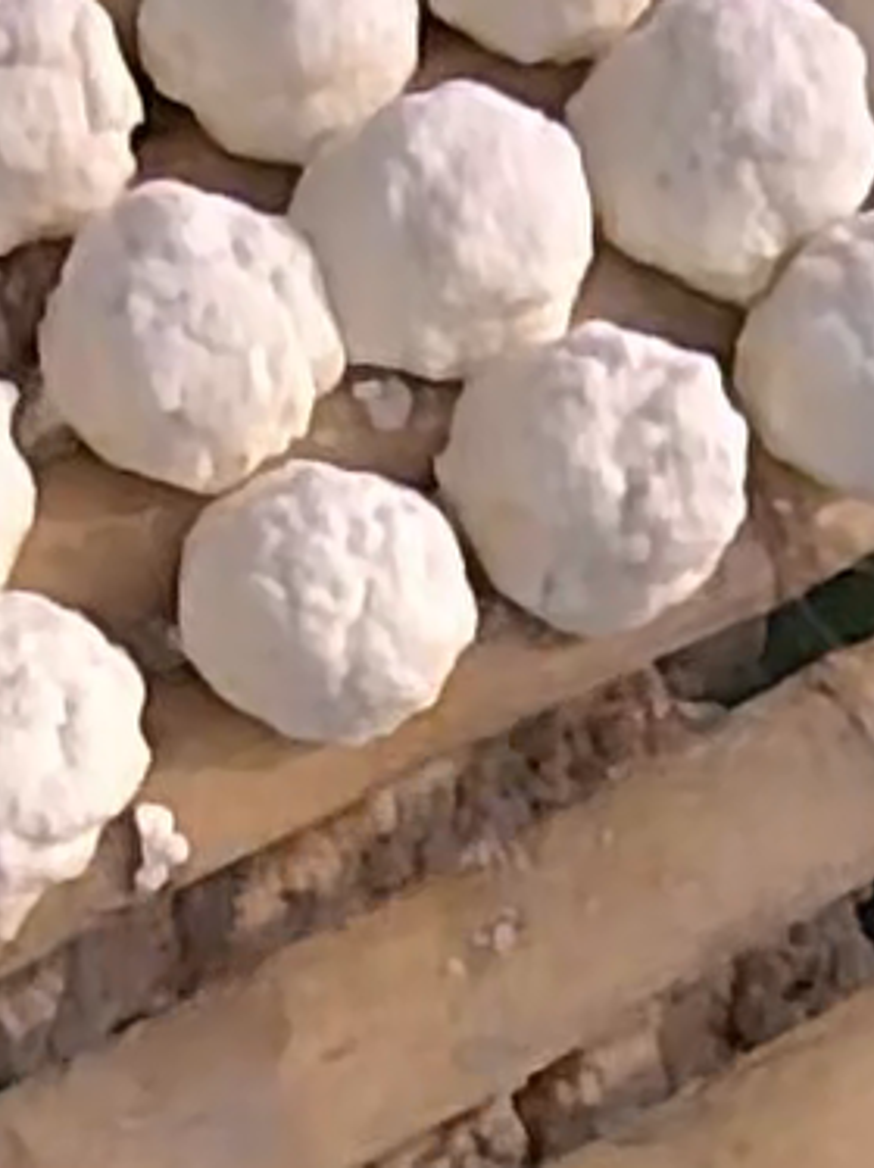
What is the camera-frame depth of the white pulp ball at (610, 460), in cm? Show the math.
Edges: (434, 470), (747, 470)
Physical size across the view: about 8.2 cm
Apparent size = 747 - 434 = 313 px
Focal length: about 2170 px
Depth = focal length * physical size / apparent size = 2170 * 8.2 / 313 = 56.8 cm
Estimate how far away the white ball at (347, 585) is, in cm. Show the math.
Edges: (177, 602), (477, 602)
Physical size across the view: about 7.5 cm
Apparent size = 477 - 177 = 300 px
Depth = focal length * physical size / apparent size = 2170 * 7.5 / 300 = 54.2 cm
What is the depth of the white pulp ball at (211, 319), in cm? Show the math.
Edges: (192, 185), (192, 492)
Physical size across the view: about 7.9 cm
Apparent size = 492 - 185 = 307 px
Depth = focal length * physical size / apparent size = 2170 * 7.9 / 307 = 55.8 cm
